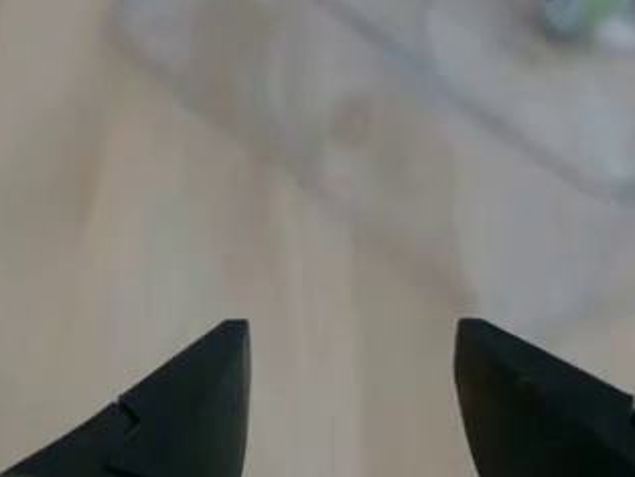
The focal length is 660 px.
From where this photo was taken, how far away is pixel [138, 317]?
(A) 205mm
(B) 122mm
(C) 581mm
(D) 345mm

A

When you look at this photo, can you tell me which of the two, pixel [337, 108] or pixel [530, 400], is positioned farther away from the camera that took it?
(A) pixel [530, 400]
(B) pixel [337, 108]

B

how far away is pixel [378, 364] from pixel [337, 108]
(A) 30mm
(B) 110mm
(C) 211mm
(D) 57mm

B

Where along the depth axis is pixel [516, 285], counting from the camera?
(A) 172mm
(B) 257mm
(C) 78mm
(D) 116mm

B

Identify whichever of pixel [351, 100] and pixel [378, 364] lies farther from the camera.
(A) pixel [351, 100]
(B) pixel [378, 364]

A

